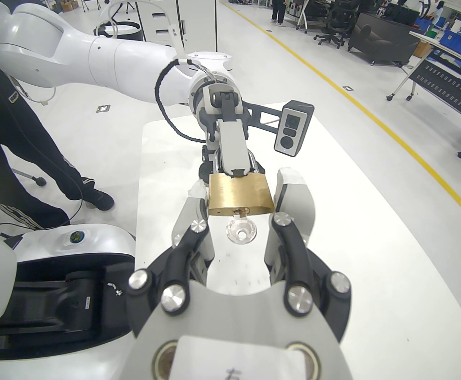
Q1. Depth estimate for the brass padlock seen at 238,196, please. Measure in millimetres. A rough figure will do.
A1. 123 mm or so.

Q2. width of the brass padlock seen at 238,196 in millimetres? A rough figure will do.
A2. About 27 mm.

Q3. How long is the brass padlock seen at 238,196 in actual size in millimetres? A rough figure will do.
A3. It's 46 mm long.

